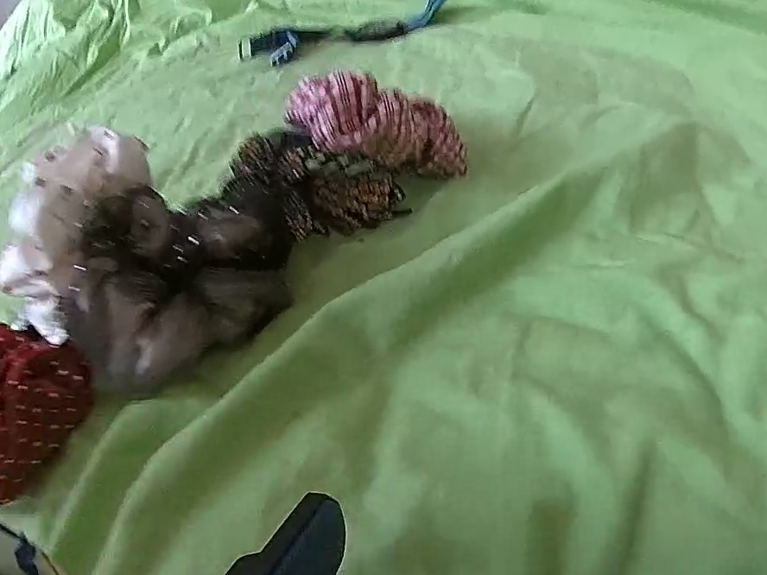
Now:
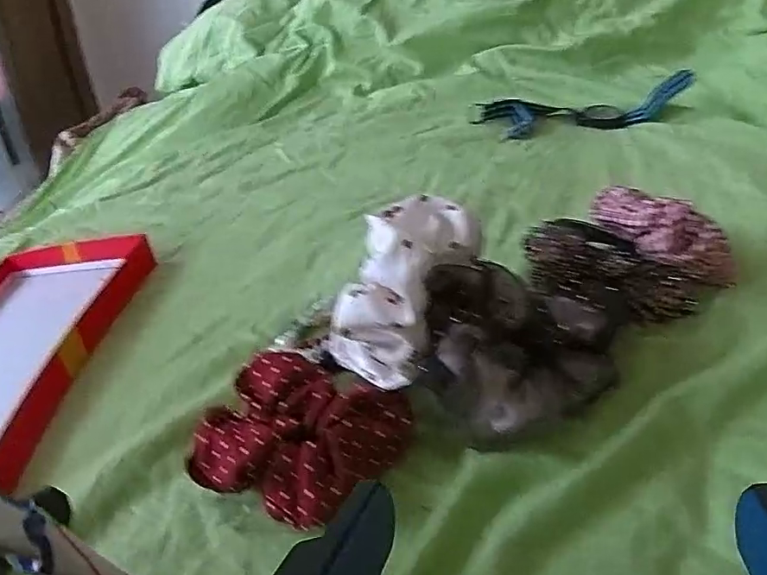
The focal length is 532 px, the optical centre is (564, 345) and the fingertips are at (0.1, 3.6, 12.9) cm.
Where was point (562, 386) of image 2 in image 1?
[203, 312]
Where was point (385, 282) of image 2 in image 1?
[26, 229]
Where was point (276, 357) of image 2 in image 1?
out of view
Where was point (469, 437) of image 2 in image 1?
[127, 386]
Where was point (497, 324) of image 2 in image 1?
[130, 251]
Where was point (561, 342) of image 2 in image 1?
[190, 260]
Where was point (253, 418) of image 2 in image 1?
out of view
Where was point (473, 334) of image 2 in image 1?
[104, 267]
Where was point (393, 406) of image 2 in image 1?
[67, 362]
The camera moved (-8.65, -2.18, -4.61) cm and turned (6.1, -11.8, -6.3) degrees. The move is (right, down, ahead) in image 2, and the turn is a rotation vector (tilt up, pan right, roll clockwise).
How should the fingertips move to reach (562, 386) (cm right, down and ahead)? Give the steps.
Same point in image 1: (203, 312)
Lens distortion: too large to triangulate
Depth ≈ 21.3 cm
Right of the camera = (x - centre x) · depth / focal length = (562 - 564) · 21.3 / 532 = -0.1 cm
Down from the camera = (y - centre y) · depth / focal length = (386 - 345) · 21.3 / 532 = 1.6 cm
Offset = (right, down, depth) - fingertips = (-0.1, 1.6, 21.3) - (0.1, 3.6, 12.9) = (-0.2, -2.0, 8.4) cm
Between the fingers? no
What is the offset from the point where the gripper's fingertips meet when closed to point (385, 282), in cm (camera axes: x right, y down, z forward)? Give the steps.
Same point in image 1: (26, 229)
Lens distortion: too large to triangulate
Depth ≈ 19.4 cm
Right of the camera ≈ -6.8 cm
Down from the camera ≈ -2.4 cm
Offset = (right, down, depth) - fingertips = (-6.8, -2.4, 19.4) - (0.1, 3.6, 12.9) = (-6.9, -6.0, 6.5) cm
Between the fingers? no
